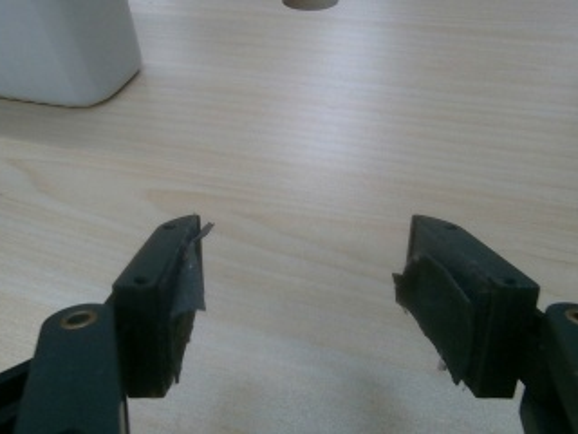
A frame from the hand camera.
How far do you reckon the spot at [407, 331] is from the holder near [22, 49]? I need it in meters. It's about 0.240 meters.
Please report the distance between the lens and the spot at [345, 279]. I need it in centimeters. I'd say 15.6 centimeters.
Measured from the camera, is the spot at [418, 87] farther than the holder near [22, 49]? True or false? true
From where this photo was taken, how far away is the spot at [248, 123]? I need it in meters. Estimated at 0.224 meters.
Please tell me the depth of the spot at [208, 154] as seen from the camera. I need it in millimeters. 206 millimeters.
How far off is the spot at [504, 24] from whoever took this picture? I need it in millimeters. Somewhere near 310 millimeters.
